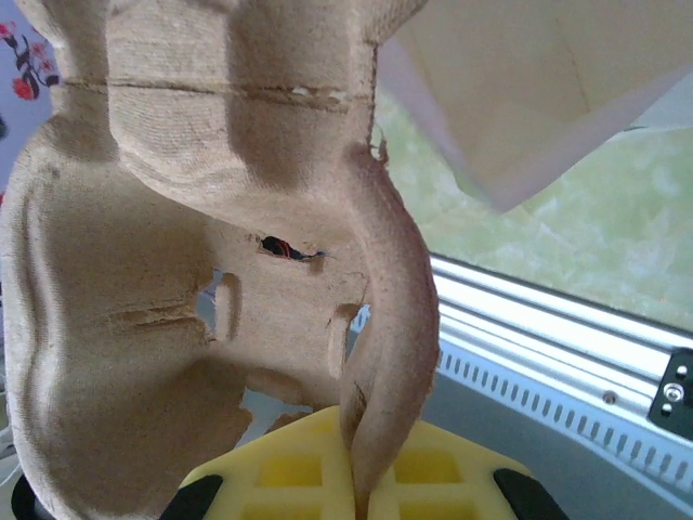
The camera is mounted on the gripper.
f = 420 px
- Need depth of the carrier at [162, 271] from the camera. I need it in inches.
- 5 in
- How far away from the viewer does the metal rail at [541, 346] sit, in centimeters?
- 41 cm
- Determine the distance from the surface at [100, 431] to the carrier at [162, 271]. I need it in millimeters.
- 45 mm
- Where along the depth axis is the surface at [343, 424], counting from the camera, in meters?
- 0.08 m
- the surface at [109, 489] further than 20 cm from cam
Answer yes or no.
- no
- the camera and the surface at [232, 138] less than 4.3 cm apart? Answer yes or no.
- no
